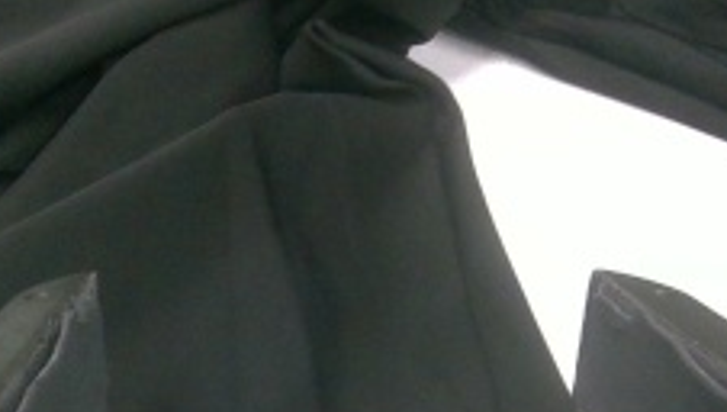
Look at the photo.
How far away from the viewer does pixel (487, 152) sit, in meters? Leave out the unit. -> 0.201
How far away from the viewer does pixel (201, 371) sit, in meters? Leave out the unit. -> 0.134
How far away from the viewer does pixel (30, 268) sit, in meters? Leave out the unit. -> 0.131
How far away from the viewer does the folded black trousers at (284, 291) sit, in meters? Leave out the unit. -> 0.152
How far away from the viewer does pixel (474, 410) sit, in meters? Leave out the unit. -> 0.145
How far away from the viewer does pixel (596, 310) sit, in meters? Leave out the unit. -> 0.096
